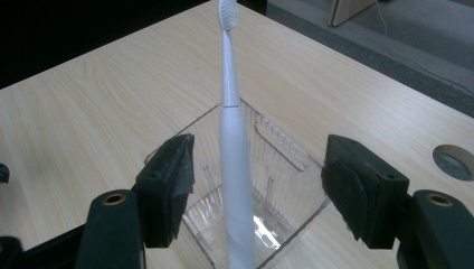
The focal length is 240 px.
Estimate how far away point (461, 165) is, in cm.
29.6
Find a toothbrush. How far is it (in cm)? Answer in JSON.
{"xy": [233, 185], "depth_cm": 18.9}
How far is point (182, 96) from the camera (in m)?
0.369
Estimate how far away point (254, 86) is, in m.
0.375
